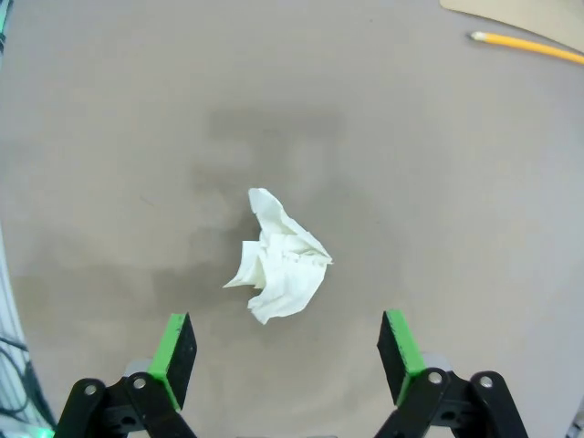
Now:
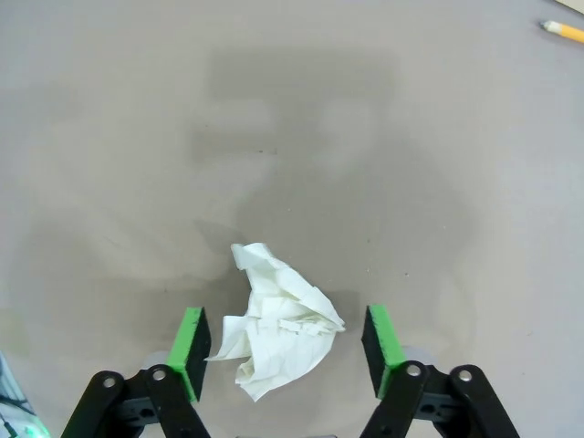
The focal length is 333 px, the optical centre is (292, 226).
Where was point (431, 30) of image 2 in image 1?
[383, 46]
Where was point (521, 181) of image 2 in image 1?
[461, 152]
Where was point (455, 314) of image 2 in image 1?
[421, 261]
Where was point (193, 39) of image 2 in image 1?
[217, 52]
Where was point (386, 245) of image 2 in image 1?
[359, 200]
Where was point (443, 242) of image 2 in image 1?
[402, 198]
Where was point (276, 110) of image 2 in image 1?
[276, 102]
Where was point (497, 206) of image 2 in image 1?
[444, 172]
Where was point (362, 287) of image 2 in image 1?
[343, 235]
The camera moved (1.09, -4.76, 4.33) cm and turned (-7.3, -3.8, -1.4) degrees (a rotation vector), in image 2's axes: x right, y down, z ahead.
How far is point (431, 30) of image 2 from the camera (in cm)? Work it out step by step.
In image 1: (383, 46)
Lens distortion: too large to triangulate
Estimated depth: about 11.9 cm
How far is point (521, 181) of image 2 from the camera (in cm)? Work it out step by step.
In image 1: (461, 152)
Lens distortion: too large to triangulate
Estimated depth: about 13.9 cm
